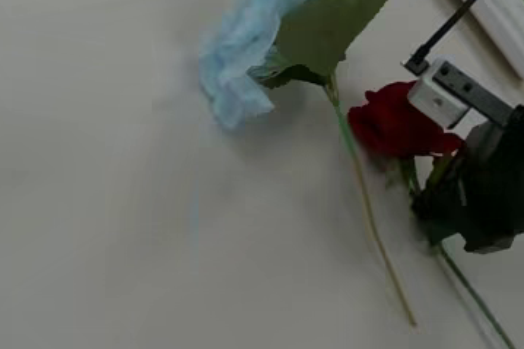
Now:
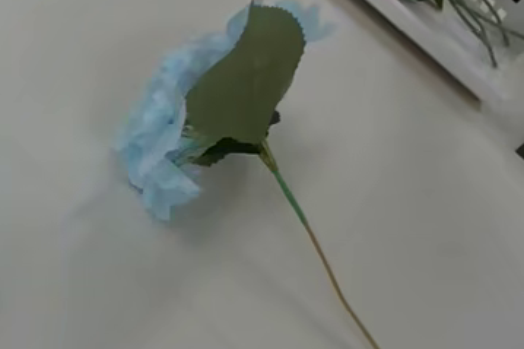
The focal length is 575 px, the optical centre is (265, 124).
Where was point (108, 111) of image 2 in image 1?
[189, 21]
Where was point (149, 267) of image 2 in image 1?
[211, 168]
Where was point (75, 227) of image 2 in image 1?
[152, 119]
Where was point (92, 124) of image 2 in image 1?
[175, 30]
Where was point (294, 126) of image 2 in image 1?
[349, 68]
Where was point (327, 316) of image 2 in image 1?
[355, 242]
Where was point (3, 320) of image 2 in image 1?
[88, 187]
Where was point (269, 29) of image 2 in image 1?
out of view
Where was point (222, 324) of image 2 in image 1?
[267, 230]
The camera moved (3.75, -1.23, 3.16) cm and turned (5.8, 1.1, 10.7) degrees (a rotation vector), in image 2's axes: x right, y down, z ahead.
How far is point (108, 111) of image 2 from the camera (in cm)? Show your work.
In image 1: (189, 21)
Lens distortion: small
Corrected for the turn = (189, 21) rotated by (-5.8, -1.1, -10.7) degrees = (166, 96)
Parallax in x = 166 - 108 = 58 px
Pixels from centre = 166 - 265 = -99 px
Depth = (focal length × move right - pixels from centre × move ahead) / parallax = (575 × 3.75 - (-99) × 3.16) / 58 = (2156.25 - (-312.84)) / 58 = 2469.09 / 58 = 42.6 cm
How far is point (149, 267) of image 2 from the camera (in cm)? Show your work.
In image 1: (211, 168)
Lens distortion: small
Corrected for the turn = (211, 168) rotated by (-5.8, -1.1, -10.7) degrees = (214, 238)
Parallax in x = 214 - 149 = 65 px
Pixels from centre = 214 - 265 = -51 px
Depth = (focal length × move right - pixels from centre × move ahead) / parallax = (575 × 3.75 - (-51) × 3.16) / 65 = (2156.25 - (-161.16)) / 65 = 2317.41 / 65 = 35.7 cm
